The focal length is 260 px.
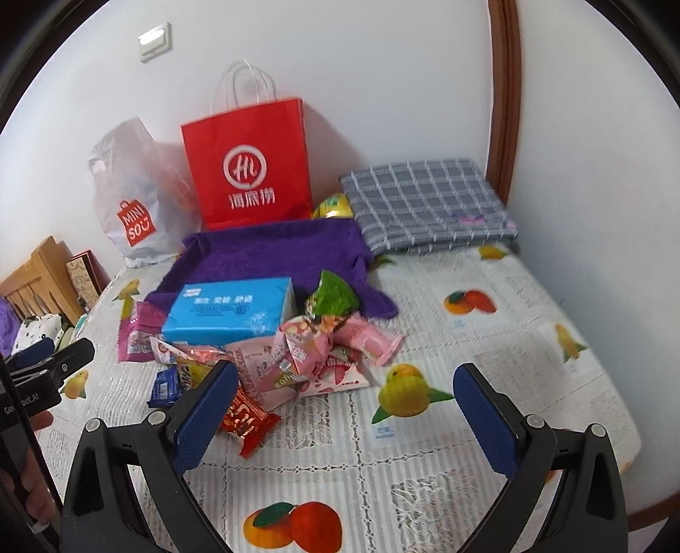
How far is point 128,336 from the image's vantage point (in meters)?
0.231

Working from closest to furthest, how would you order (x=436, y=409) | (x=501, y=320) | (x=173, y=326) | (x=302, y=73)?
(x=436, y=409) → (x=173, y=326) → (x=501, y=320) → (x=302, y=73)

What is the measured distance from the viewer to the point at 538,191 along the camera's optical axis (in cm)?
44.6

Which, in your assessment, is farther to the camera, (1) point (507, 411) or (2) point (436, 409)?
(2) point (436, 409)

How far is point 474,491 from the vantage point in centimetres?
15.4

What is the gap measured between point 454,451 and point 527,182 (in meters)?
0.593

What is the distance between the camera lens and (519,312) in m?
0.314

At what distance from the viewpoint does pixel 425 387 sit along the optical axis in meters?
0.248

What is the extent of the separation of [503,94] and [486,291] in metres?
0.490

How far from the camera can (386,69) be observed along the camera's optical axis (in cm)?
40.6

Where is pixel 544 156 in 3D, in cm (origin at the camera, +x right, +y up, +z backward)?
(43.3, 28.8, -39.0)

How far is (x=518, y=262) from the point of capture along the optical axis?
1.347 feet

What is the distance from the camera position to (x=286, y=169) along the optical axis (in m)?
0.436

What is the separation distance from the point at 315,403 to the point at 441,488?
0.485 ft

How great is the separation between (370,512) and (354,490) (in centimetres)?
2.6

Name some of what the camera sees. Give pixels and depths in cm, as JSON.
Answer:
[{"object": "folded grey checked cloth", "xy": [429, 204], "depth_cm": 49.7}, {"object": "red packet", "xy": [247, 418], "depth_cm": 20.5}]

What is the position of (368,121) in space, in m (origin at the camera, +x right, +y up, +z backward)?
(0.050, 0.365, -0.486)

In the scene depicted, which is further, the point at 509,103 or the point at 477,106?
the point at 477,106
